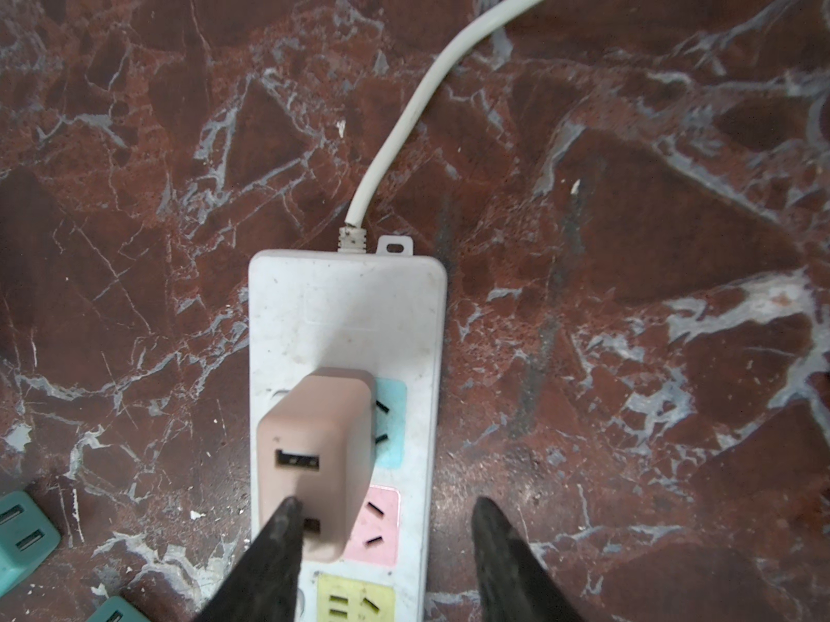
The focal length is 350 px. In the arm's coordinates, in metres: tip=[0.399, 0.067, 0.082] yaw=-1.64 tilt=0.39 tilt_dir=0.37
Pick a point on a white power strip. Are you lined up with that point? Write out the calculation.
White power strip: pixel (340, 309)
Going straight down, the gripper lands at: (399, 435)
Gap right in the image ≈ -0.023 m
Gap up in the image ≈ 0.047 m
Image right, in the arm's axes = (cos(yaw), sin(yaw)) = (cos(-1.64), sin(-1.64)) = (-0.069, -0.998)
Image up, in the arm's axes = (-sin(yaw), cos(yaw)) = (0.998, -0.069)
Move = gap right × image right + gap up × image up = -0.023 × (-0.069, -0.998) + 0.047 × (0.998, -0.069) = (0.048, 0.020) m
Target = tip + move = (0.399, 0.067) + (0.048, 0.020) = (0.447, 0.087) m
Length of the move = √(0.048² + 0.020²) = 0.052 m
Lined up (within 0.02 m)? 0.052 ≥ 0.02, so no
